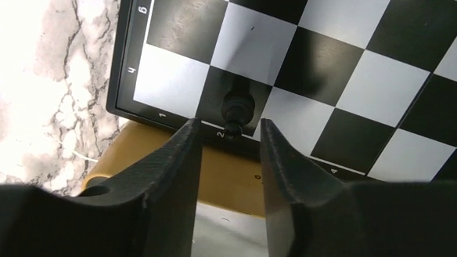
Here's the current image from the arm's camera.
How far laterally do the gripper fingers have to travel to be aligned with the board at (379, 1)? [meters] Number only. Count right as positive.

0.062

The board: how far in front of the fingers, along the direction the hand points? [meters] Number only.

0.033

